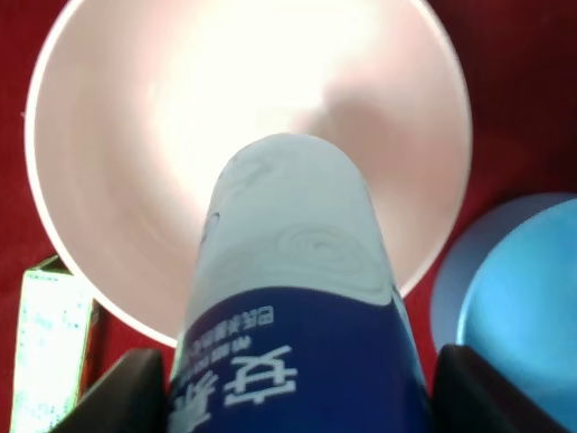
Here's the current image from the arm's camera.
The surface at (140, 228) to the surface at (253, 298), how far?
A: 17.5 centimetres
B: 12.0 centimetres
A
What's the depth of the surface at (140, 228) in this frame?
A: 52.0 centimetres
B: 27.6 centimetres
B
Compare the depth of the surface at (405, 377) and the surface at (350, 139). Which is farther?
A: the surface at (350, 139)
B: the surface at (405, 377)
A
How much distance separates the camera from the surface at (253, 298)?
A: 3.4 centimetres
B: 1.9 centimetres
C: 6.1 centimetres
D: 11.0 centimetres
D
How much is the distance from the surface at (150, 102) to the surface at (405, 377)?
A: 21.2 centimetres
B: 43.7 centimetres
A
